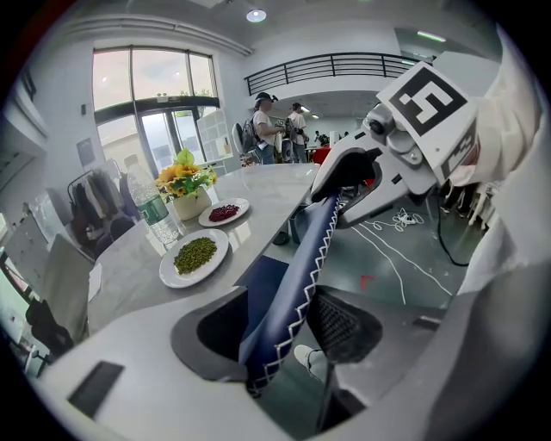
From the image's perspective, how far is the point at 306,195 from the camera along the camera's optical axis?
16.19 inches

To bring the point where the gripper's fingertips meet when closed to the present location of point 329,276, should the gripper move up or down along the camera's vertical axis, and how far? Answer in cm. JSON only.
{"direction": "down", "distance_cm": 38.3}

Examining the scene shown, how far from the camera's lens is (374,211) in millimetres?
115

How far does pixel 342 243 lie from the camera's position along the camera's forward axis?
1188mm

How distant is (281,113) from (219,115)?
3.977 m

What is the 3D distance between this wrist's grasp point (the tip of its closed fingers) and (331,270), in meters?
1.024

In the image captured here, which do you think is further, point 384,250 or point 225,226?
point 384,250

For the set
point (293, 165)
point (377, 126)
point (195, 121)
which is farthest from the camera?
point (195, 121)

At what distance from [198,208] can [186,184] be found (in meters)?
0.084

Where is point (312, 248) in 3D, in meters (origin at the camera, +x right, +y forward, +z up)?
(0.029, 0.105, -0.023)

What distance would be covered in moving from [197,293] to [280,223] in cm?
20.9

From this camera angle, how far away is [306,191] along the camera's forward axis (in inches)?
16.55

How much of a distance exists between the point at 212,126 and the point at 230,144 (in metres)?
0.689

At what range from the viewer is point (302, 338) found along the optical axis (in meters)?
0.609

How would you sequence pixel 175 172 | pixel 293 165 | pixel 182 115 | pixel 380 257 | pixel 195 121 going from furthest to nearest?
pixel 195 121 → pixel 182 115 → pixel 380 257 → pixel 293 165 → pixel 175 172

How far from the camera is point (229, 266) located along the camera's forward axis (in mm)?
207

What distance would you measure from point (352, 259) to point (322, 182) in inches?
43.61

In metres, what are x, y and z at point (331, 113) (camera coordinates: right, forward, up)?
(2.398, 4.556, 4.812)

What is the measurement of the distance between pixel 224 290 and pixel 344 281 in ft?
3.207

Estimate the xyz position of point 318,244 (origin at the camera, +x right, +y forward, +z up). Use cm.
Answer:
(3.6, 10.7, -2.0)

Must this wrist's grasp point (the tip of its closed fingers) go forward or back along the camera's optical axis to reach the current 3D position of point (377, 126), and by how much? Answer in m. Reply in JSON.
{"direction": "back", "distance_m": 0.022}

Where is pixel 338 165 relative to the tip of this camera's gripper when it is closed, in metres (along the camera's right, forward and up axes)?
(0.069, 0.036, 0.122)

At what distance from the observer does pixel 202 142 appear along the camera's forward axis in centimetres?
286.9

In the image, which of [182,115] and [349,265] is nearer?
[349,265]

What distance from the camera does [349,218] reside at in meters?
0.133

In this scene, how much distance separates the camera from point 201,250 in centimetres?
22.7

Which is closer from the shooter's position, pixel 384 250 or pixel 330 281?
pixel 330 281
